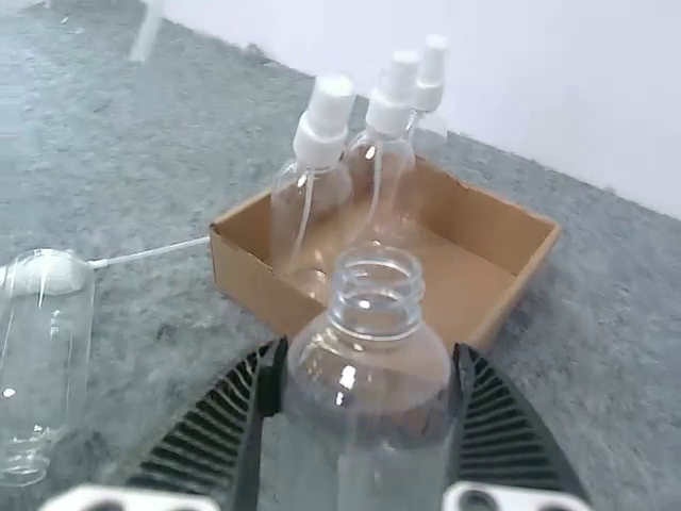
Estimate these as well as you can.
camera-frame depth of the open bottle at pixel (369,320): 11.5 cm
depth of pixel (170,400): 24.6 cm
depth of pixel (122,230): 32.6 cm
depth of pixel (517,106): 44.3 cm
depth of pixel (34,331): 26.2 cm
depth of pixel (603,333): 31.6 cm
